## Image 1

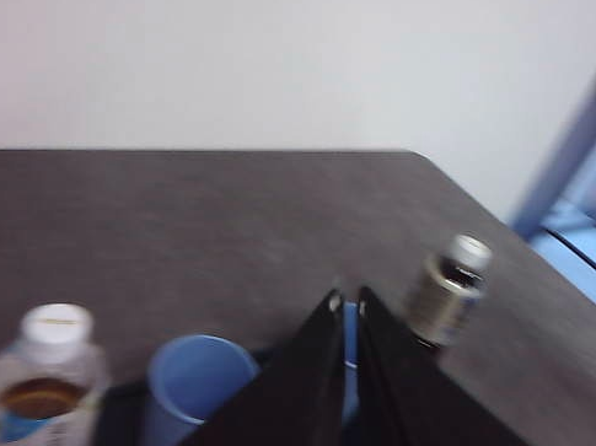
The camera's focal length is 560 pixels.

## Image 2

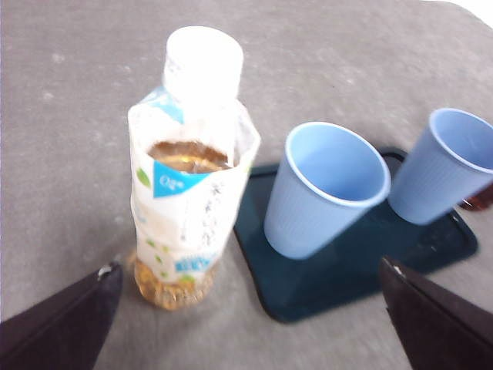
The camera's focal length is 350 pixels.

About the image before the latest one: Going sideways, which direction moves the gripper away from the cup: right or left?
Right

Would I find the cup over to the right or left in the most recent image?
Right

